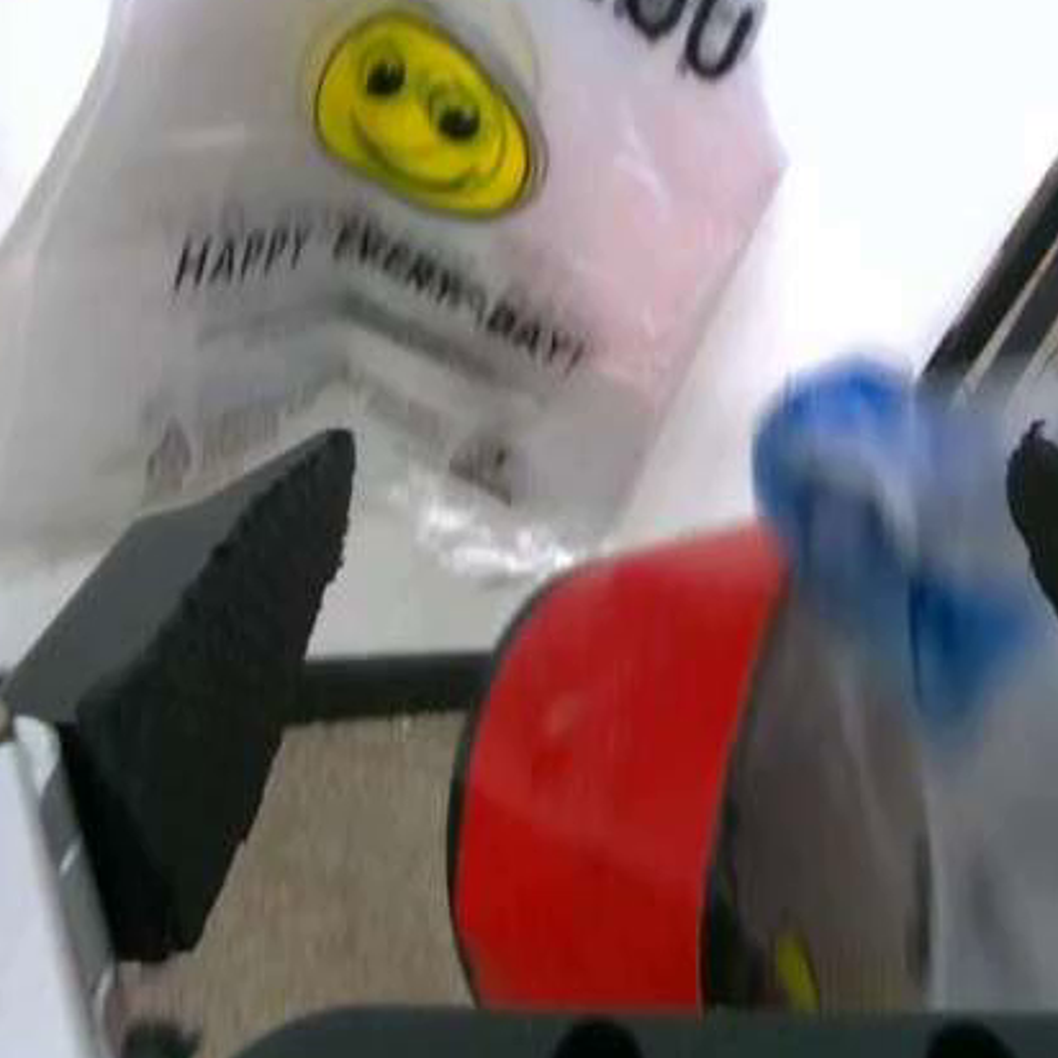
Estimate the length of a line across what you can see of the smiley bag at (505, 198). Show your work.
Real size ≈ 29.6 cm
Opposite edges: (43, 175), (761, 211)
Size in the image = √((761 − 43)² + (211 − 175)²) = 719 px
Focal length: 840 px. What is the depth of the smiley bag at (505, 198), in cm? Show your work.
Depth = focal length × real size ÷ size in the image = 840 × 29.6 ÷ 719 = 34.6 cm
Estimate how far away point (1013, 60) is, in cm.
57.3
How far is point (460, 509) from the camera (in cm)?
46.8
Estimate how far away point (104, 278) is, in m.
0.280
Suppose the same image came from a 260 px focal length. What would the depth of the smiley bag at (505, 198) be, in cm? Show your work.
Depth = focal length × real size ÷ size in the image = 260 × 29.6 ÷ 719 = 10.7 cm
